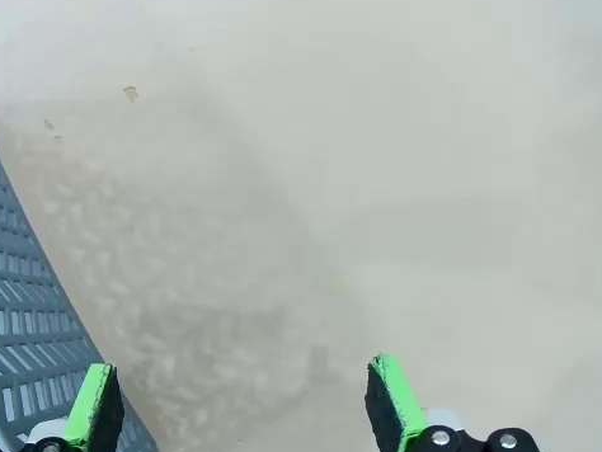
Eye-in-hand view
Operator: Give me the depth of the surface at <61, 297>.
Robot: 0.239 m
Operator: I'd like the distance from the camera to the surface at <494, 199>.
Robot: 0.257 m
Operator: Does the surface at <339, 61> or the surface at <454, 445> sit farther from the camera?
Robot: The surface at <339, 61>
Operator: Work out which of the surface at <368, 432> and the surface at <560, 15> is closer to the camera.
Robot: The surface at <368, 432>
